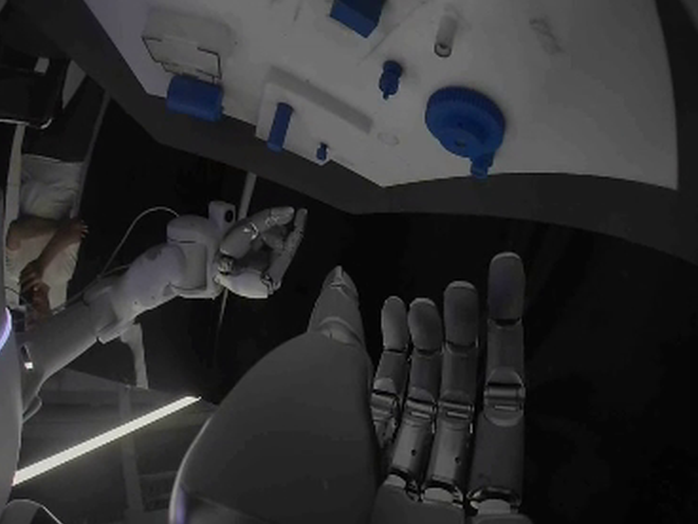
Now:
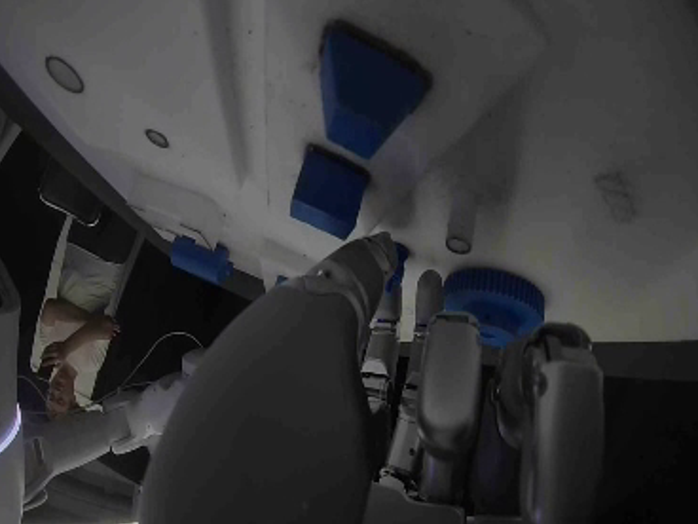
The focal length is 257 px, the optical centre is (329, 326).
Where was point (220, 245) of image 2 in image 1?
[217, 84]
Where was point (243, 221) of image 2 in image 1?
[254, 47]
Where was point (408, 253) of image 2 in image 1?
[403, 70]
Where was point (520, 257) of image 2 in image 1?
[485, 76]
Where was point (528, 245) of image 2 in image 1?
[490, 66]
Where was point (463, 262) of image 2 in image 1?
[443, 80]
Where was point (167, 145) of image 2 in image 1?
out of view
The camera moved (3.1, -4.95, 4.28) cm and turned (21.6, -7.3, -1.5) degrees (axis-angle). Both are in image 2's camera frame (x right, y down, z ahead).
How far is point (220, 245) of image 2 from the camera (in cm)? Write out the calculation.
In image 1: (217, 84)
Lens distortion: too large to triangulate
Depth ≈ 26.1 cm
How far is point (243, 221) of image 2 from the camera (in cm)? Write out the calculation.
In image 1: (254, 47)
Lens distortion: too large to triangulate
Depth ≈ 17.9 cm
